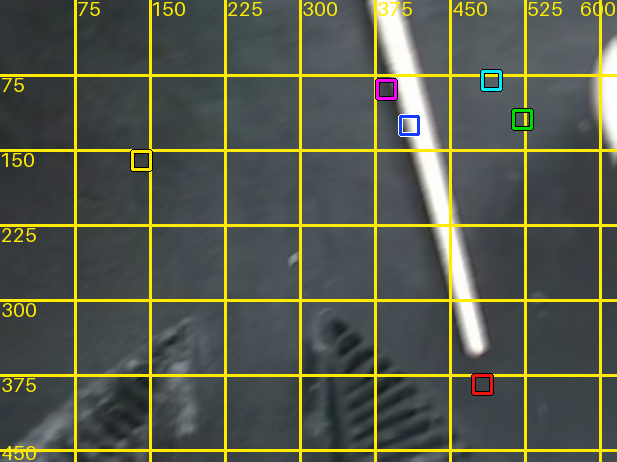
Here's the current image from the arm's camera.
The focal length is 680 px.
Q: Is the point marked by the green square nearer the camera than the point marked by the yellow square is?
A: no
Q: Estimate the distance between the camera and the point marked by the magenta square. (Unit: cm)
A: 18.1 cm
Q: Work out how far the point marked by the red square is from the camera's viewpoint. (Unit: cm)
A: 20.6 cm
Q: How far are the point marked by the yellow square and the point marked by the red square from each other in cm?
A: 11.9 cm
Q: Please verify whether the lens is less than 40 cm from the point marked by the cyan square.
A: yes
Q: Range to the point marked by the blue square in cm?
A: 18.3 cm
